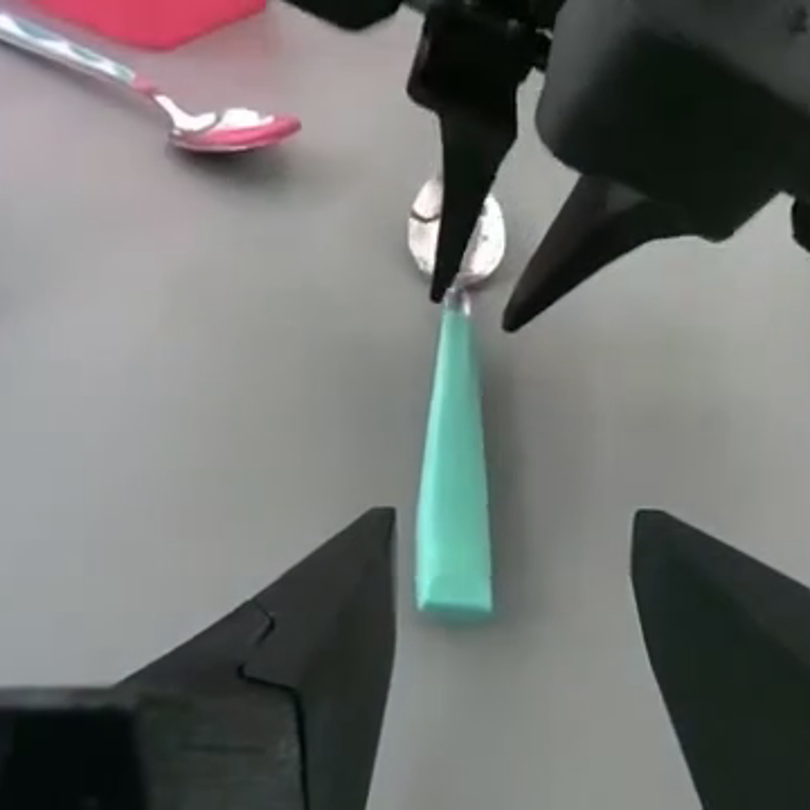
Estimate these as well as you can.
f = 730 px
Prompt: Scanning the photo from left to right, which object comes up first: the teal handle at (453, 509) or the thin handle at (82, 64)? Answer in JSON.
Response: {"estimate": "the thin handle"}

Prompt: If the gripper's lateral error is its position minus the thin handle at (82, 64)'s, with leftward positive in the camera view, is that error negative or positive? Answer in JSON.
Response: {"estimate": "negative"}

Prompt: If the camera were focused on the thin handle at (82, 64), would switching to the teal handle at (453, 509) mean focusing farther away? Answer in JSON.
Response: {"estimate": "no"}

Prompt: Moving straight from the camera at a steady speed, which of the teal handle at (453, 509) or the thin handle at (82, 64) would be reached sooner? Answer in JSON.
Response: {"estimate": "the teal handle"}

